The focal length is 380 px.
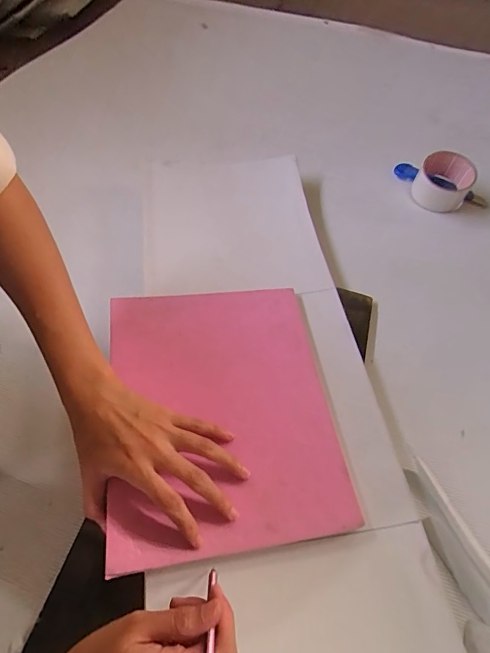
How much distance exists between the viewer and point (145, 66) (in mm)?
835

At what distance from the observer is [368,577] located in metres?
0.315

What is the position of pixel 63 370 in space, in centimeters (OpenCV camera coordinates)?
(-15.3, 3.8, 31.9)

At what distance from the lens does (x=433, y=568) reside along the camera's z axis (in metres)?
0.320

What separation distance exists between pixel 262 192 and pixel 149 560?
502mm

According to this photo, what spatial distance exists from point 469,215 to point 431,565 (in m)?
0.527

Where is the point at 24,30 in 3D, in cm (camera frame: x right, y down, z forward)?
(-58.4, -78.1, 99.6)

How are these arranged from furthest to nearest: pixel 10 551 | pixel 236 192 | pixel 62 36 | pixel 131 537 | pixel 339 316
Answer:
pixel 62 36, pixel 236 192, pixel 339 316, pixel 10 551, pixel 131 537

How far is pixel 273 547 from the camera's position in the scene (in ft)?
1.061

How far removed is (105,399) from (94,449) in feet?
0.133

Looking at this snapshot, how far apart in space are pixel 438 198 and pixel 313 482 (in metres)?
0.499

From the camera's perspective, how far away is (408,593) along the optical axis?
12.13 inches

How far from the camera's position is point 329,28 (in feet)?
3.299

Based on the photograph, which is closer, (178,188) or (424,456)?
(424,456)

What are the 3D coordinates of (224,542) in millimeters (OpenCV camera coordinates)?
(-17, 178, 310)

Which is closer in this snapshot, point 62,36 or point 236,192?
point 236,192

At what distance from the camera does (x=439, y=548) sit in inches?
13.84

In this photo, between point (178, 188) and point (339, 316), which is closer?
point (339, 316)

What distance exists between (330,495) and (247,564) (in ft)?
0.301

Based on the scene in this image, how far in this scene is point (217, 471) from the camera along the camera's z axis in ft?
1.111

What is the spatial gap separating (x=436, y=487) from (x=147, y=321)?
349 mm

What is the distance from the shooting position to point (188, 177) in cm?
60.9

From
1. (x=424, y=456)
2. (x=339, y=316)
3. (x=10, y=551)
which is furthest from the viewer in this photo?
(x=339, y=316)
